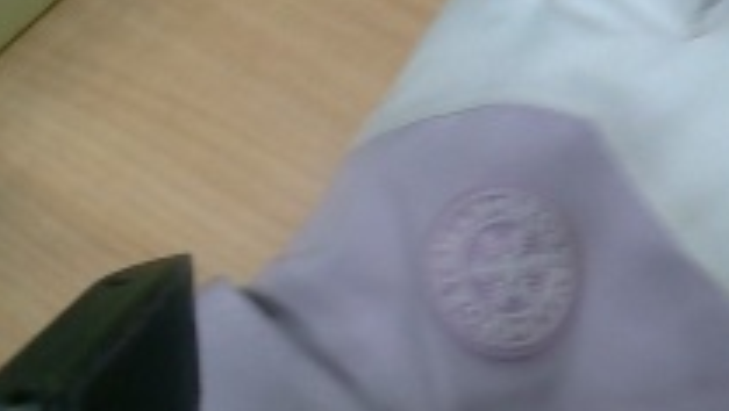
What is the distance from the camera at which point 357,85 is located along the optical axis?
25.3 centimetres

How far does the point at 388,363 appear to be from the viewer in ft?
0.42

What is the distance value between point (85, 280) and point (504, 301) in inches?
5.87

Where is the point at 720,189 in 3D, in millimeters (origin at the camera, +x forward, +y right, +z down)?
(135, 64, -3)

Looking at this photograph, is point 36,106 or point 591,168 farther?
point 36,106

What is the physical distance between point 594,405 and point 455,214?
40 millimetres

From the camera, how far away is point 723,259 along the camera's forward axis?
12.9 centimetres

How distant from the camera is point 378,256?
0.447 ft

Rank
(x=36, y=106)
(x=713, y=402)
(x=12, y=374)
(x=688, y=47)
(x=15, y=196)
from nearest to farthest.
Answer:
(x=12, y=374) < (x=713, y=402) < (x=688, y=47) < (x=15, y=196) < (x=36, y=106)

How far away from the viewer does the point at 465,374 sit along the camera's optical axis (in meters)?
0.12

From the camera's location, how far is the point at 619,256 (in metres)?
0.13

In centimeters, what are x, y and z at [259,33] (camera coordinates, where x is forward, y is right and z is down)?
(27.4, -3.6, -6.0)

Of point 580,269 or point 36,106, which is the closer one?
point 580,269

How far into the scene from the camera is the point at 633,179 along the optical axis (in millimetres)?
137

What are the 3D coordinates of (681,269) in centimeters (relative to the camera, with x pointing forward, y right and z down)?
(13.0, 5.6, 1.1)

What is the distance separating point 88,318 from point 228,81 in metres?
0.19

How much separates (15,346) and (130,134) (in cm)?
7.8

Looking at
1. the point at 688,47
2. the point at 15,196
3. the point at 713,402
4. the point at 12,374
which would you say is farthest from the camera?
the point at 15,196

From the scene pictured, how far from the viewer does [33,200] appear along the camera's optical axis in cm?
25.0

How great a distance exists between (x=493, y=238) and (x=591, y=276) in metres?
0.02

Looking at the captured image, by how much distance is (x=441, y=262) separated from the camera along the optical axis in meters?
0.13

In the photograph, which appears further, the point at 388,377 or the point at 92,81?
the point at 92,81

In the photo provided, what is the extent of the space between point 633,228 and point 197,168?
152 mm
